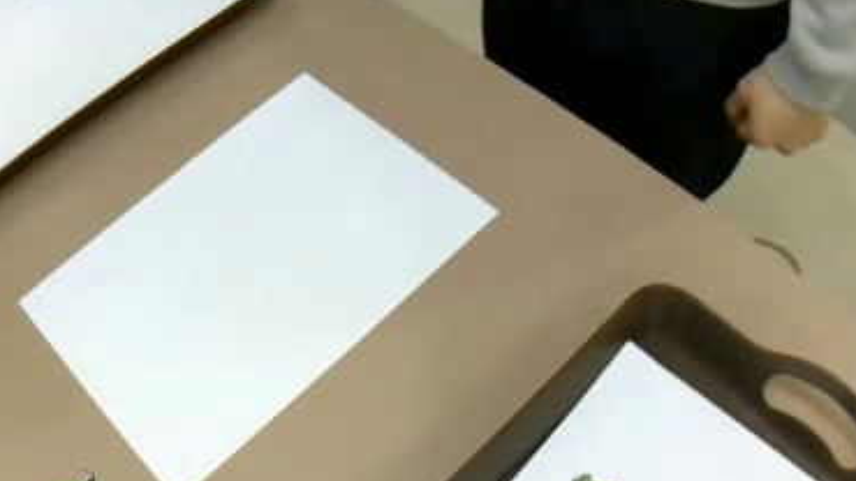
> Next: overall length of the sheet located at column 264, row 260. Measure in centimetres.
Roughly 29.3 cm
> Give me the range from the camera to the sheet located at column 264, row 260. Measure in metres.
Roughly 0.590 m
